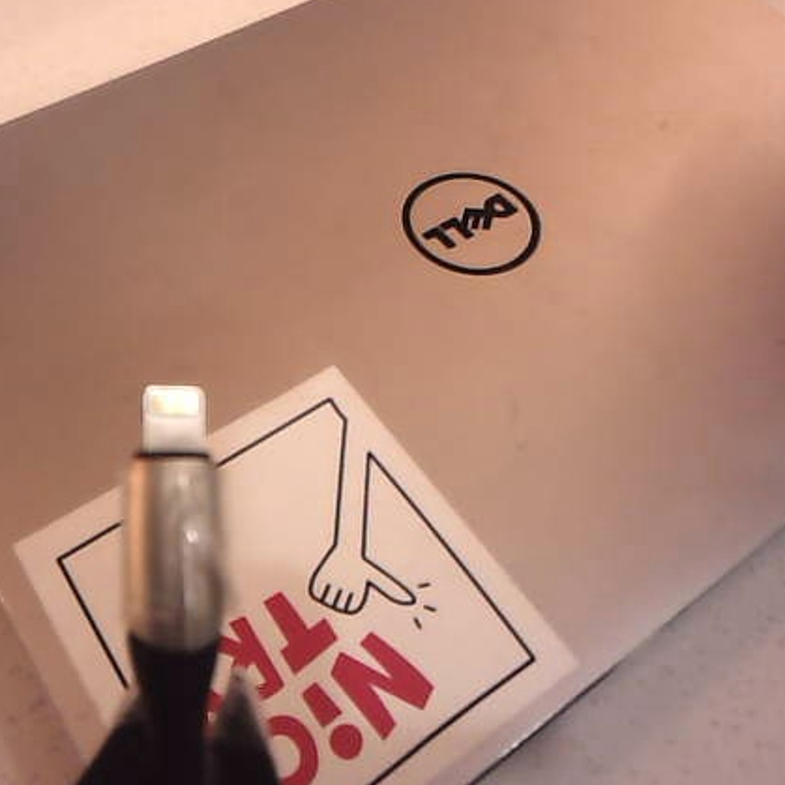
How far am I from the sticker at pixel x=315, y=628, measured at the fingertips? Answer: Distance is 94 millimeters.
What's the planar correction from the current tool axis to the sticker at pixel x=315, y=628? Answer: It's 18 millimeters to the right and 61 millimeters down.
